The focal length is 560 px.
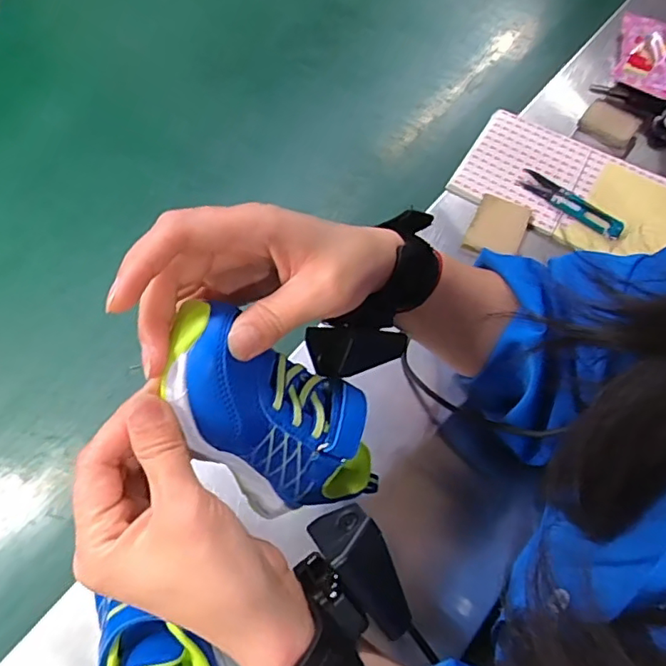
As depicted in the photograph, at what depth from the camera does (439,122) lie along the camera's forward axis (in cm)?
62.1

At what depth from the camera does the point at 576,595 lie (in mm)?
268

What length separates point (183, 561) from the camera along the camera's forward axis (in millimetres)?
221

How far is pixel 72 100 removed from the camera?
0.630m

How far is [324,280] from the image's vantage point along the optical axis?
25.6 cm

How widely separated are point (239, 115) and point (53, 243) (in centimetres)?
24.4

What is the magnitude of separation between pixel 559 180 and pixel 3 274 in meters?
0.554

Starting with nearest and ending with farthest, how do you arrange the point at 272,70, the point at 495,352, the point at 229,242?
the point at 229,242
the point at 495,352
the point at 272,70

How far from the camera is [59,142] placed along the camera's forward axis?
1.988 feet

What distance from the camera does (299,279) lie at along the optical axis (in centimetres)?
26.1

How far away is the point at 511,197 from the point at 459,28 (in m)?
0.282

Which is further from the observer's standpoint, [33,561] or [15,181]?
[15,181]

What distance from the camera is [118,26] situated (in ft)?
2.306

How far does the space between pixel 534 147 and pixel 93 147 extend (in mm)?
468

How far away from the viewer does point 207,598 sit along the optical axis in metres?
0.222

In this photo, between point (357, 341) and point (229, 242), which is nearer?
point (229, 242)

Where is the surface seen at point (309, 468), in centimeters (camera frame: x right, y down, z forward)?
(-1.2, 7.0, 28.7)

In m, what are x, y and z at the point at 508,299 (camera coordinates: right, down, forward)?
(0.114, -0.022, 0.362)

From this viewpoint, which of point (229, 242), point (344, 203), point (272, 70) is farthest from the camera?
point (272, 70)

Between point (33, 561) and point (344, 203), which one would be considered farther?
point (344, 203)

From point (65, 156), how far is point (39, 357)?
9.09 inches

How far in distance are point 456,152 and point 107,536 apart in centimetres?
52.3

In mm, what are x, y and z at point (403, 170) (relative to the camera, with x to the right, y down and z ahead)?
(77, -178, 611)
